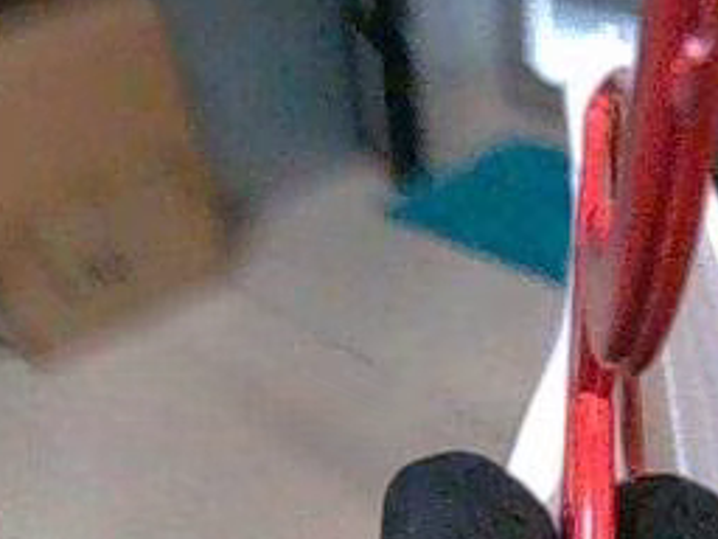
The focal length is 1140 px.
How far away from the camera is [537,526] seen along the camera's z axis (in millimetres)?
80

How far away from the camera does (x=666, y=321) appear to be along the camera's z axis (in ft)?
0.240

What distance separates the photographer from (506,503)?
0.268ft

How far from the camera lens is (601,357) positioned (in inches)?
3.08

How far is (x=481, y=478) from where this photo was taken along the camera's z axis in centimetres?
8.5

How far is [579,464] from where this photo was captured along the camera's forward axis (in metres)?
0.088

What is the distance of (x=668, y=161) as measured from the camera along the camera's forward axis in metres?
0.062

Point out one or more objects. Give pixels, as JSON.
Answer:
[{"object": "red hanger", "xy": [671, 113]}]

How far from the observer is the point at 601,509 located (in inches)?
3.32
